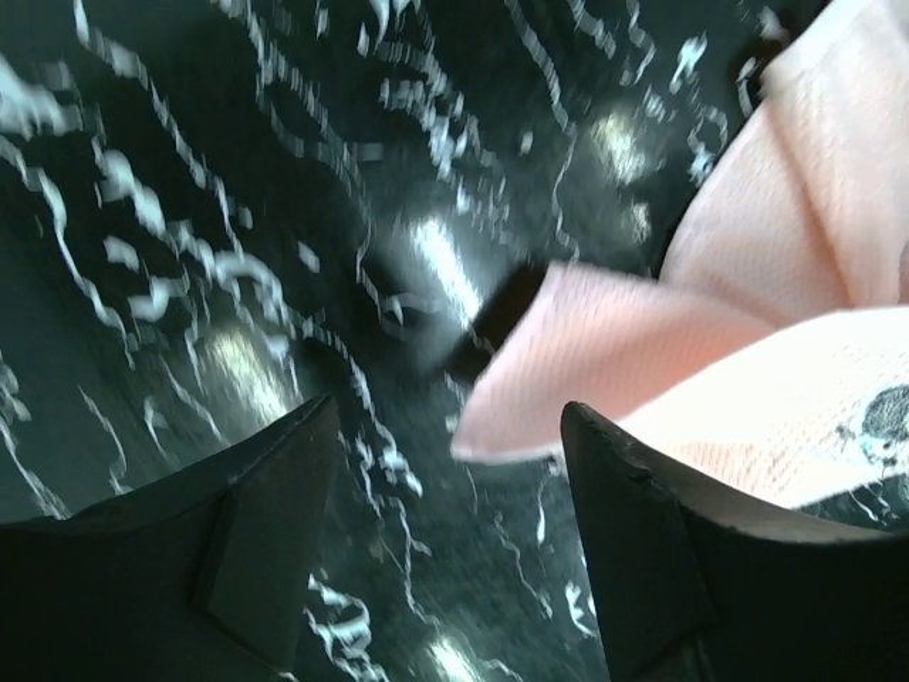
Query: The pink towel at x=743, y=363 is how far from the camera?
Result: Approx. 20.7 centimetres.
Query: The pink towel right of the gripper?
Result: Yep.
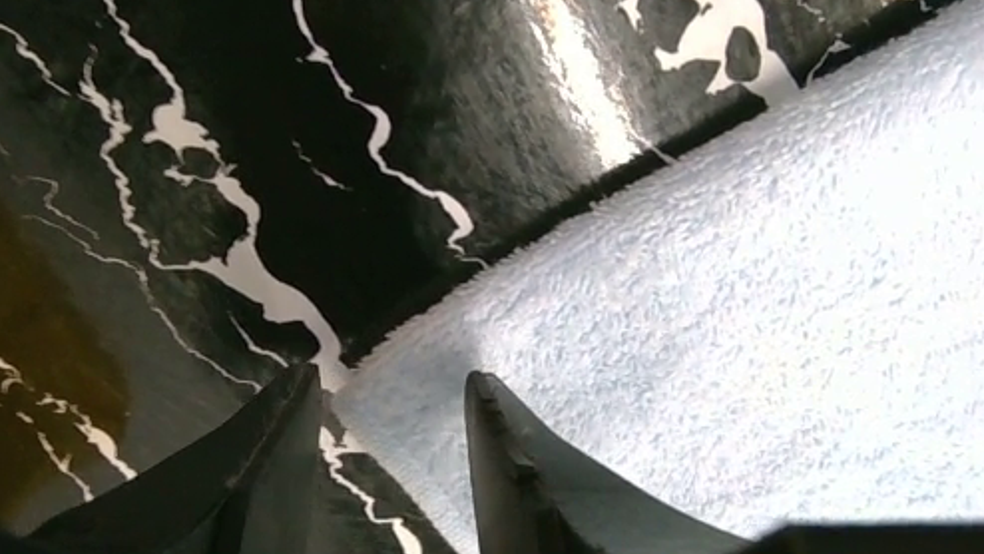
Query: The towel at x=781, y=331 is how far from the camera?
Result: Approx. 15.7 centimetres.
Query: The towel right of the gripper?
Result: Yep.
